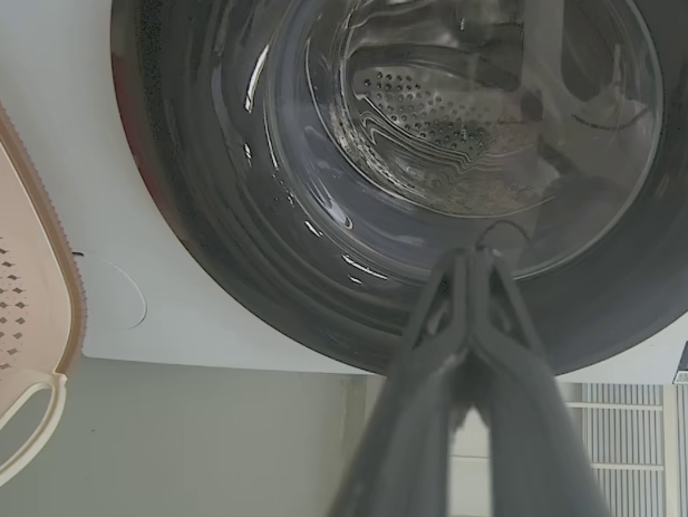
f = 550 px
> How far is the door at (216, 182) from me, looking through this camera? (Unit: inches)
approximately 18.8 inches
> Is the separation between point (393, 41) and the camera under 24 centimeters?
no
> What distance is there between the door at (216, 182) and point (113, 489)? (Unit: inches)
approximately 22.4 inches
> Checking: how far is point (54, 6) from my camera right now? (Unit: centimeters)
approximately 46.6 centimeters
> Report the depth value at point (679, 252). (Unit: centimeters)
approximately 39.2 centimeters
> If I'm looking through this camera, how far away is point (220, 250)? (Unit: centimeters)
approximately 50.4 centimeters
